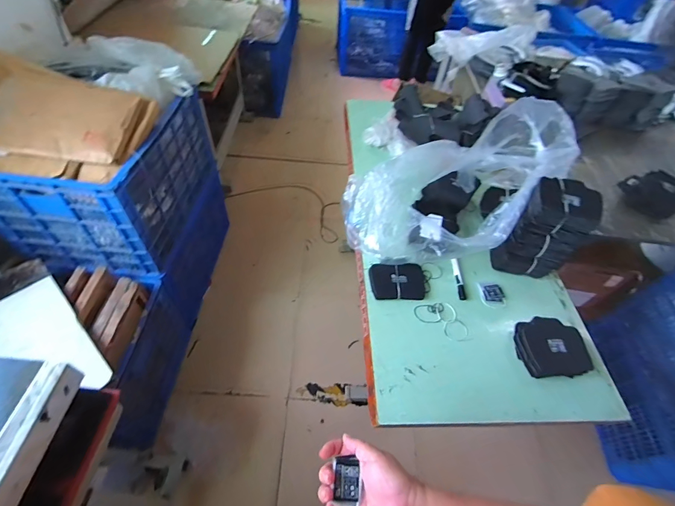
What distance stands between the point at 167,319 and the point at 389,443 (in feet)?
3.246

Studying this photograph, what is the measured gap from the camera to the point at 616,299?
147.4cm

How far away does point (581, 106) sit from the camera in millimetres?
1342

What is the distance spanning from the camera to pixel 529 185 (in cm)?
78.8

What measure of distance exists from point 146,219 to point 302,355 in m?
0.848

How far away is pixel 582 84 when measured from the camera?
4.205ft

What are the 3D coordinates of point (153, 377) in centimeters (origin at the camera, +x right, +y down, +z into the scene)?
(-65.1, 44.0, 119.2)

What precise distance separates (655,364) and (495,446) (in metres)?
0.668

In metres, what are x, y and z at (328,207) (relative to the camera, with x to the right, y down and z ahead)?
(-0.054, -0.280, 2.078)

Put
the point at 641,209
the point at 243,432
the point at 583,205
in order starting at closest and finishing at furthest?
1. the point at 583,205
2. the point at 641,209
3. the point at 243,432

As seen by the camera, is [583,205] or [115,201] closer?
[583,205]

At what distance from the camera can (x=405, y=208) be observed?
2.794 feet

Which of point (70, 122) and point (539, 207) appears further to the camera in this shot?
point (70, 122)

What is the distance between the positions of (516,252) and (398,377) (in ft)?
1.417

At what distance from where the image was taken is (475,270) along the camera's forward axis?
0.899 meters

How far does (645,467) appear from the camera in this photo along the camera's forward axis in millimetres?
1261

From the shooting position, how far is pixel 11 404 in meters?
0.437

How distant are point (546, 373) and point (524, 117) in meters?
0.669

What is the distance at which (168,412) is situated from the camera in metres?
1.255

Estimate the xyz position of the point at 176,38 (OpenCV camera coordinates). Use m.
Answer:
(-0.839, -1.123, 1.763)

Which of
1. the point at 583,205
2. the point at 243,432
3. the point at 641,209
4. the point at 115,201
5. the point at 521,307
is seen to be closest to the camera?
the point at 583,205

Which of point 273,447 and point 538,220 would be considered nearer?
point 538,220

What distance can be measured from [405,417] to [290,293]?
110.6 cm
